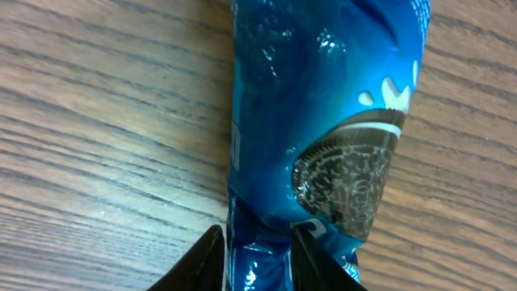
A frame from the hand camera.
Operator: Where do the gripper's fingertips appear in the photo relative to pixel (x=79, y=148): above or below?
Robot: below
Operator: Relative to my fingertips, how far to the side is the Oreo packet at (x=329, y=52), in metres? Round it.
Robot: right by 0.02 m
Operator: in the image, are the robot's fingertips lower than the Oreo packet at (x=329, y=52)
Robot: yes
